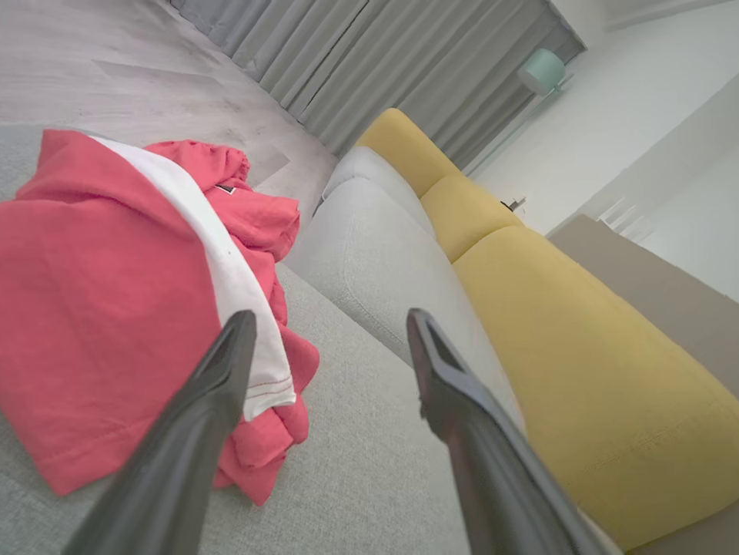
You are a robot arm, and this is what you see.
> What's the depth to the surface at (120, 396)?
approx. 15.3 cm
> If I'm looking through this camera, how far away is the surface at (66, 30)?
approx. 130.0 cm
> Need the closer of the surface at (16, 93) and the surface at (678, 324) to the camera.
the surface at (16, 93)
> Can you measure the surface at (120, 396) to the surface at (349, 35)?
approx. 371.8 cm
